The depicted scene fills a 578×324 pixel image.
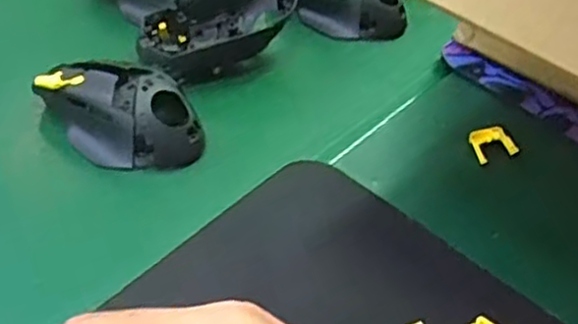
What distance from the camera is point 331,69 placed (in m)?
0.547

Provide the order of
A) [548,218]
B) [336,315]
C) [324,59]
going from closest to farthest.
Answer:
[336,315] < [548,218] < [324,59]

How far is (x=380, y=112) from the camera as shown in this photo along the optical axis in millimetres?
513

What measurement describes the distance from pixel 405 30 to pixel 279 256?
0.260m

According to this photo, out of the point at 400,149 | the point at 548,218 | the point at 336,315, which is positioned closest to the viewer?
the point at 336,315

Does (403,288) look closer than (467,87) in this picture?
Yes

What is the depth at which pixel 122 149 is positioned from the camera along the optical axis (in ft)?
1.447

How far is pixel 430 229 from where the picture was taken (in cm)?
43.9

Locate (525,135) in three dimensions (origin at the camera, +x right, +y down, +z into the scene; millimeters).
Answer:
(157, -17, 493)

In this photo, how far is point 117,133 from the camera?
44.1 centimetres

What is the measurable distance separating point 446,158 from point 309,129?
0.308 feet

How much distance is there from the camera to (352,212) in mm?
435

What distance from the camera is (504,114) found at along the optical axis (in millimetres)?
509

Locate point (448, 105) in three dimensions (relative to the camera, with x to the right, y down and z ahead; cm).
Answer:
(11.1, -3.9, 51.4)

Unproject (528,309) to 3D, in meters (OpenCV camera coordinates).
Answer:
(0.131, 0.081, 0.400)

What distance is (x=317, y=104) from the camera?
0.518 m

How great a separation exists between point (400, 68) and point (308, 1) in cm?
9.7

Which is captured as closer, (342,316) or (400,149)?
(342,316)

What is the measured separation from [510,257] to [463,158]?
83 mm

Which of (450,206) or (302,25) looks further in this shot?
(302,25)

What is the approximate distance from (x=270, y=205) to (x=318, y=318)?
7.4 cm

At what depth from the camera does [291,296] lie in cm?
39.3

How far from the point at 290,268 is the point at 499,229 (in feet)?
0.436
